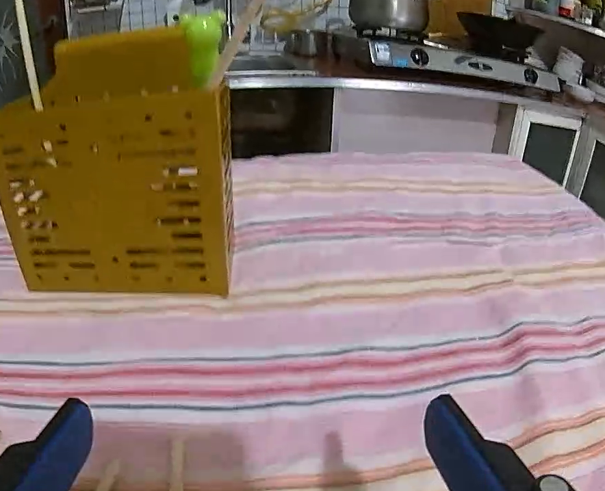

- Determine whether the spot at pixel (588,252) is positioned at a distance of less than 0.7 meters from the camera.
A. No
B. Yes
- B. Yes
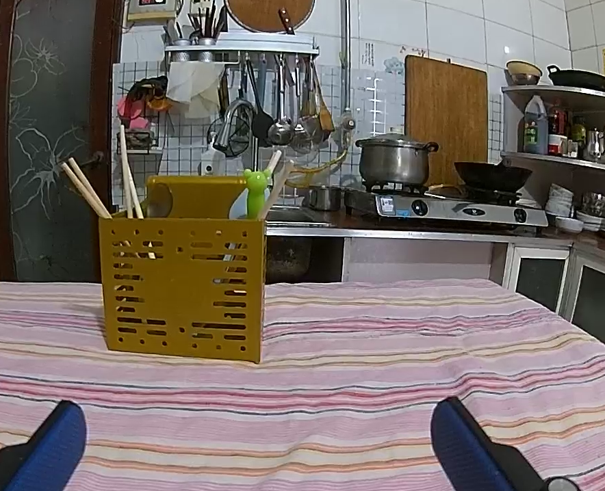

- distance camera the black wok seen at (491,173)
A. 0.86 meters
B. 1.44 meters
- B. 1.44 meters
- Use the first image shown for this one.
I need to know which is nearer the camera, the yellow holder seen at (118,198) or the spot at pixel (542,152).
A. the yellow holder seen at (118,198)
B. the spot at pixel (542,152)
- A. the yellow holder seen at (118,198)
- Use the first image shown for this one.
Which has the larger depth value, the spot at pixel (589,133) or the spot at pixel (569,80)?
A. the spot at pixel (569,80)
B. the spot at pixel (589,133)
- A. the spot at pixel (569,80)
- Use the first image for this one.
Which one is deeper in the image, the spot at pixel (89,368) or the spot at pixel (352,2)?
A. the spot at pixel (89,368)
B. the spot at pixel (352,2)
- B. the spot at pixel (352,2)
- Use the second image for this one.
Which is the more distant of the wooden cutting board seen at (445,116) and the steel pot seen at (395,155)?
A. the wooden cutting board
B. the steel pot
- A. the wooden cutting board
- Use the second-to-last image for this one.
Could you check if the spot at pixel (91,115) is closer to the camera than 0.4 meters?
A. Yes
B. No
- A. Yes
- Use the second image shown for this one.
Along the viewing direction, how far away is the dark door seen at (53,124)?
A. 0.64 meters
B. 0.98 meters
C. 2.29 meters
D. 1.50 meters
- D. 1.50 meters
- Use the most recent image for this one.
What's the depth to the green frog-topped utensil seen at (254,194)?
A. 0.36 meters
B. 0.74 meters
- A. 0.36 meters
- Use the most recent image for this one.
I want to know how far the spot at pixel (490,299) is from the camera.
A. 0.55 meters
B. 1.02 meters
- A. 0.55 meters
